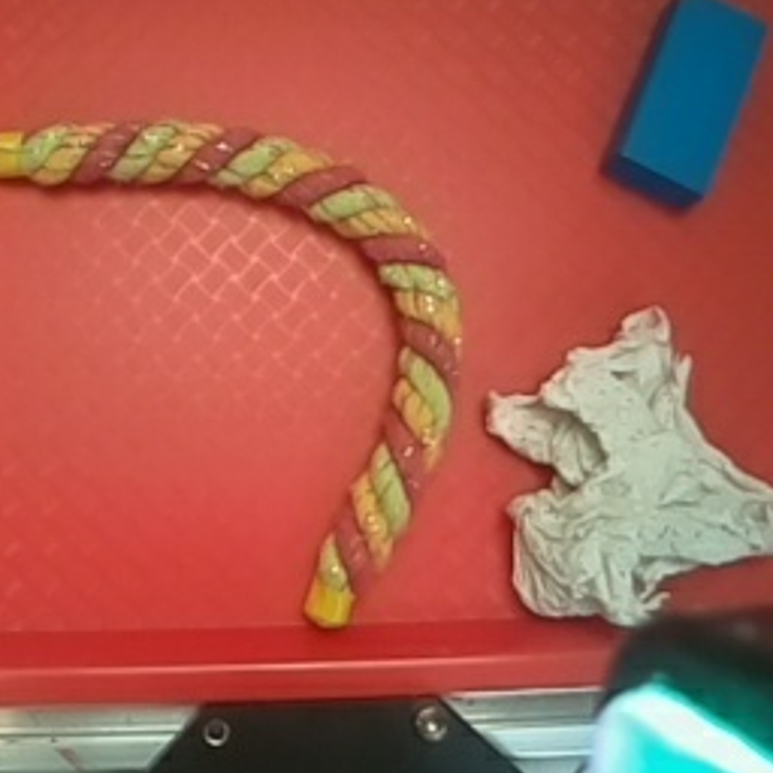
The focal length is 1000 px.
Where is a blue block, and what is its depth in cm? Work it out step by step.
Location: (686, 110)
Endpoints: (644, 82), (734, 118)
Span in the image = sqrt((734 - 644)**2 + (118 - 82)**2) = 97 px
Actual span ~ 2.9 cm
Depth = focal length * actual span / span in the image = 1000 * 2.9 / 97 = 29.9 cm
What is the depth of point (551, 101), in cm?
30.2
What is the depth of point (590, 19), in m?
0.305
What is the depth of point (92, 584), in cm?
28.6
